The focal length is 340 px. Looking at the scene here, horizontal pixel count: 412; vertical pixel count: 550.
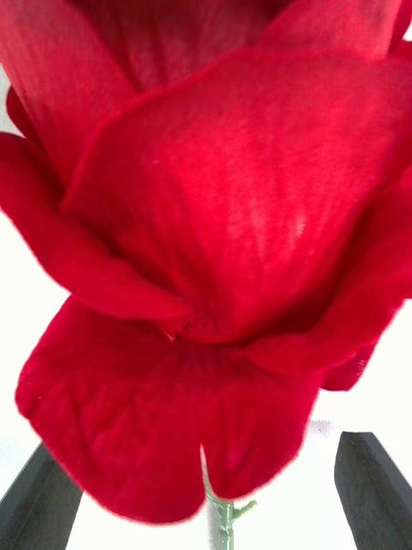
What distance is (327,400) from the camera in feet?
0.343

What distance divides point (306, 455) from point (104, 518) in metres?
0.081

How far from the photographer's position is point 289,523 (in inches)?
4.57

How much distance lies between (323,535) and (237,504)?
0.031 m

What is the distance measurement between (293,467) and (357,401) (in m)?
0.031

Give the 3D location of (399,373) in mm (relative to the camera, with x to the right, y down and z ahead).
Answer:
(59, 29, 100)

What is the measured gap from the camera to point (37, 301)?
110mm

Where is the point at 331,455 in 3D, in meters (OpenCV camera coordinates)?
(0.042, 0.058, 0.109)

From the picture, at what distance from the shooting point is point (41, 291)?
10.9 cm

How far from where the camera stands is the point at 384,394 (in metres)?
0.102

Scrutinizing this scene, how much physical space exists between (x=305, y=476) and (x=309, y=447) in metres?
0.011

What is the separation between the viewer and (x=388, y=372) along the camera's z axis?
10.0cm

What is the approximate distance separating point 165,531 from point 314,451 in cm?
6.5

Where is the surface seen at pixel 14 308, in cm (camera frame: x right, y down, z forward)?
(-6.2, 1.1, 11.2)

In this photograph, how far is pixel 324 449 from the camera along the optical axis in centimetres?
10.8

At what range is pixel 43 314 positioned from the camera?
0.111 m

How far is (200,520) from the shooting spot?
0.121m

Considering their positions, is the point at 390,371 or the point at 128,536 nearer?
the point at 390,371

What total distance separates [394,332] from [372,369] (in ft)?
0.044
